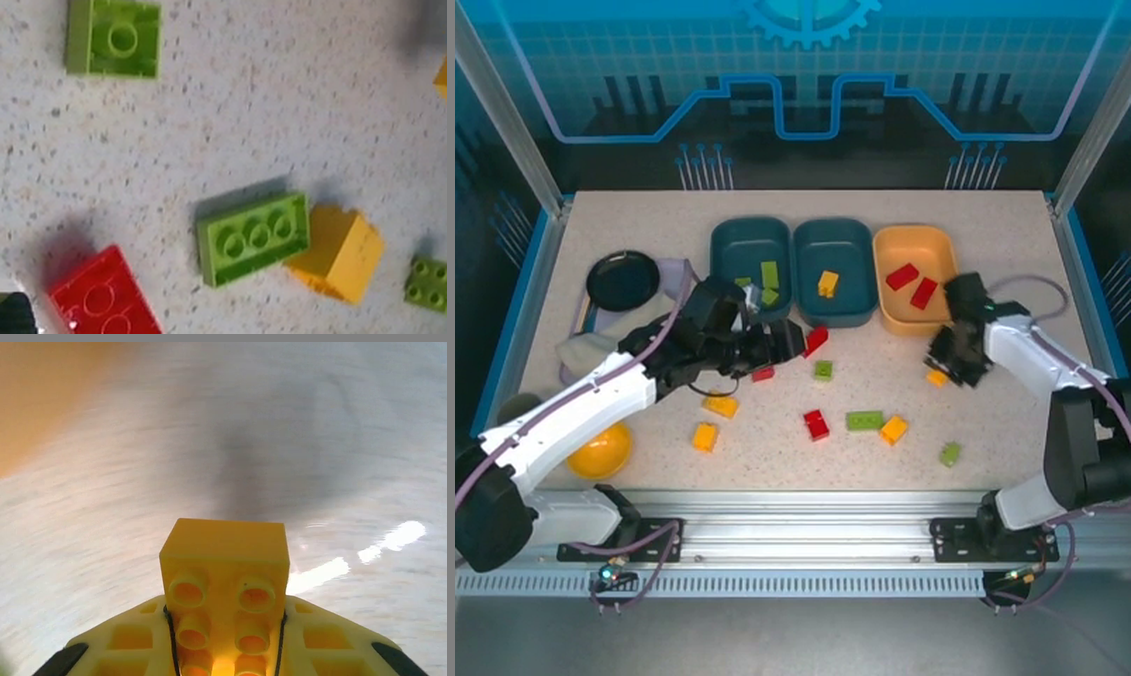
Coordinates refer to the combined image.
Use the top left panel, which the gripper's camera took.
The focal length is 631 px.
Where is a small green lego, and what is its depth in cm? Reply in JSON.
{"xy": [437, 283], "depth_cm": 39.8}
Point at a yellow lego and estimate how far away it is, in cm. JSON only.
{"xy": [337, 256], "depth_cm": 32.1}
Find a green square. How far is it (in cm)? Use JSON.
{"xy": [115, 34], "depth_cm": 25.1}
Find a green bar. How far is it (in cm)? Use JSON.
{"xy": [252, 234], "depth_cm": 30.7}
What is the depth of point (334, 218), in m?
0.338
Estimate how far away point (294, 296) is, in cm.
34.4
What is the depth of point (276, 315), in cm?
33.6
